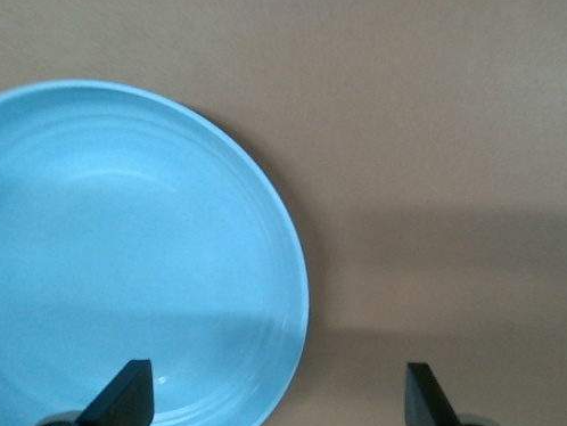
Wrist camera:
### Please tell me the depth of pixel (396, 166) as seen from the camera. Answer in centimetres. Leave out the unit.
21.2

### Compute the depth of the blue plate at (104, 279) in camera coordinates. Answer in centimetres. Leave out the unit. If something is missing from the image, reply skip.
23.2

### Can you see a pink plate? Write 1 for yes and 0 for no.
0

### I'd like the distance from the camera to pixel (408, 67). Answer in centimetres. Leave out the unit.
20.4

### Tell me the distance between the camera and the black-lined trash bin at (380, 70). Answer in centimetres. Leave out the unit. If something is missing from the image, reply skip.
skip

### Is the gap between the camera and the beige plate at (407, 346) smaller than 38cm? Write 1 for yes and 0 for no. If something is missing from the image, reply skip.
skip

